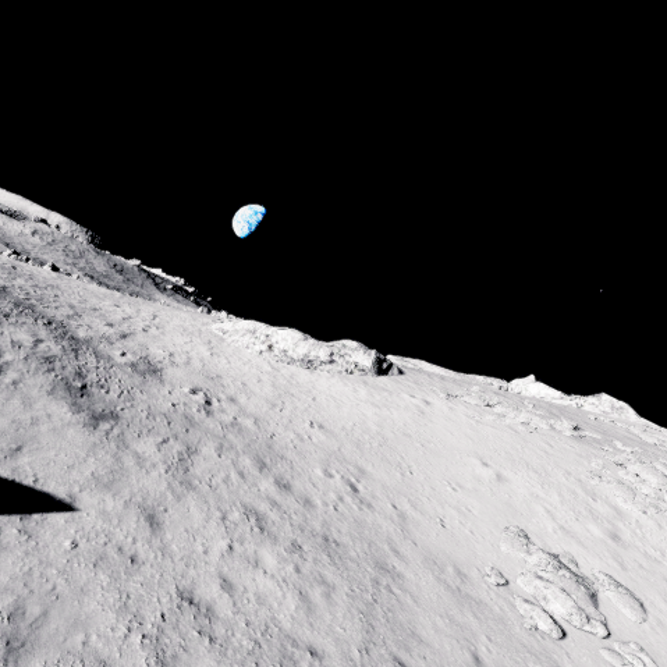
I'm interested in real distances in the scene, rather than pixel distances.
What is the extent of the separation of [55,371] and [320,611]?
12889 millimetres

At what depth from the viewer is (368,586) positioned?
11.6 meters

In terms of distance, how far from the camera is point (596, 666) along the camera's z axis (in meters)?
11.8

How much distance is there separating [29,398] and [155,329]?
720 inches

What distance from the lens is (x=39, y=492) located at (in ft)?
32.1

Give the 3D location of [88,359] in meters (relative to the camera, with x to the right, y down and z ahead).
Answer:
(-10.73, 1.21, 18.83)

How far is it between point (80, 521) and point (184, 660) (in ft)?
13.0

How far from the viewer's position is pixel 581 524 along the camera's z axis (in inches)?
747

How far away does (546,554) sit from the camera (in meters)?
15.6

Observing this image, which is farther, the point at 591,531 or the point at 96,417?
the point at 591,531

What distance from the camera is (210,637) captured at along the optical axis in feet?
26.8

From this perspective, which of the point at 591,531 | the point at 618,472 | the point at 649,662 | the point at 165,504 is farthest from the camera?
the point at 618,472

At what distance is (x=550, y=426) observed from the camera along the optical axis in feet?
95.8

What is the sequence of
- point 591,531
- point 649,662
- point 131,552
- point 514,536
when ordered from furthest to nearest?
point 591,531 > point 514,536 > point 649,662 > point 131,552

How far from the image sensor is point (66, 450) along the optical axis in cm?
1180

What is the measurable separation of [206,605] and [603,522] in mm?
17768

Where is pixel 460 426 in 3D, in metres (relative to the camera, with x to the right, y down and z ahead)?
(7.38, 5.60, 26.68)

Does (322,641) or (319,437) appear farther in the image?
(319,437)

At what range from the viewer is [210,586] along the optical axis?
9.39 meters

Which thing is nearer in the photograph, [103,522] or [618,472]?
[103,522]

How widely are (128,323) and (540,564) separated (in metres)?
27.0

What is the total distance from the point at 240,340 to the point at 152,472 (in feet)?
71.5

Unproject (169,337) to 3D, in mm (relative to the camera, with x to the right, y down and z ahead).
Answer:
(-11349, 382, 29955)
